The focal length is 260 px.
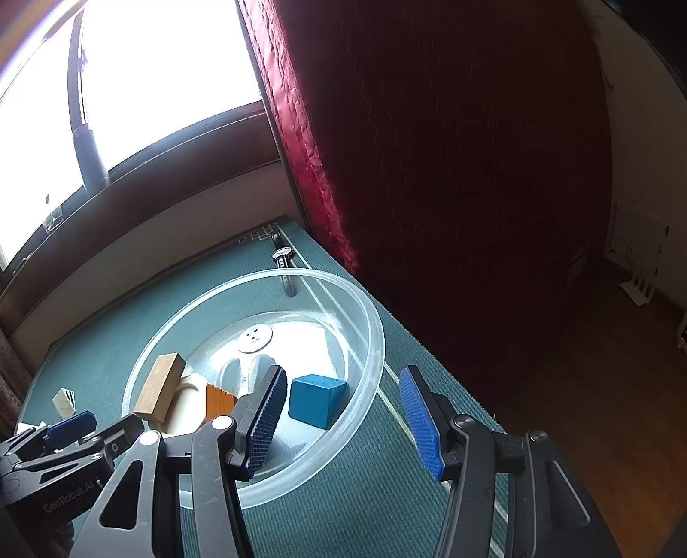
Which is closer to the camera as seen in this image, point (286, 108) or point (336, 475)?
point (336, 475)

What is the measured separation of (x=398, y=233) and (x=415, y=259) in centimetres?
4.8

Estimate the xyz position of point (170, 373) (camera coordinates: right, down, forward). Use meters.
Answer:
(-0.139, 0.057, 0.172)

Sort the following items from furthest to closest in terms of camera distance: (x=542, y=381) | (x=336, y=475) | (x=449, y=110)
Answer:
(x=542, y=381), (x=449, y=110), (x=336, y=475)

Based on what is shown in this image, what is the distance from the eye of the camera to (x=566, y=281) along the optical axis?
24.51 inches

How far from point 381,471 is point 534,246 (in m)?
0.556

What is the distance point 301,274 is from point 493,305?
41.1 cm

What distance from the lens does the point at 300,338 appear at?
0.228 m

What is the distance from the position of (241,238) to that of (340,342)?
38.3 cm

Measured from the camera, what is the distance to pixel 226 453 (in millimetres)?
65

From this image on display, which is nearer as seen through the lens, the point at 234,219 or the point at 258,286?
the point at 258,286

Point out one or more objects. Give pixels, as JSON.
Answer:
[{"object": "brown wooden floor", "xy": [601, 386]}]

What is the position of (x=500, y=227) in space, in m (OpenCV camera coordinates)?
(0.272, -0.131, 0.392)

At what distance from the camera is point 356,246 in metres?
0.331

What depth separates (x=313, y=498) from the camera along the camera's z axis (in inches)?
4.68

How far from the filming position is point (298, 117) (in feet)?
0.864

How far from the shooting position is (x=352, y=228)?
1.049ft

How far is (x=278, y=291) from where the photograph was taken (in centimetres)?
28.3
